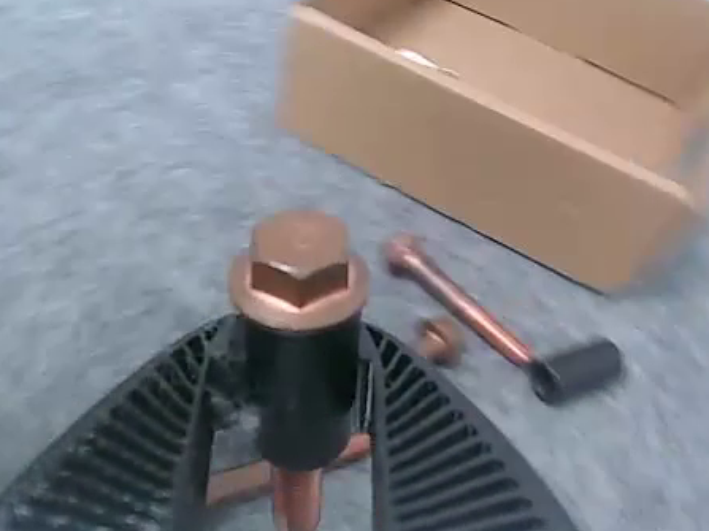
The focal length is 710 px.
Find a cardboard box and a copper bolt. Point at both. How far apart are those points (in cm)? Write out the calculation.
Cardboard box: at (481, 140), depth ≈ 30.2 cm
Copper bolt: at (405, 255), depth ≈ 30.1 cm
Offset in the image plane ≈ 5.9 cm
Depth offset = 30.2 - 30.1 = 0.1 cm
Distance = √(offset in the image plane² + depth offset²) = √(5.9² + 0.1²) = 5.9 cm
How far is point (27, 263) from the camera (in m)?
0.28
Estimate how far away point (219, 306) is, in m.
0.28
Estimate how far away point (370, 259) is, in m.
0.31
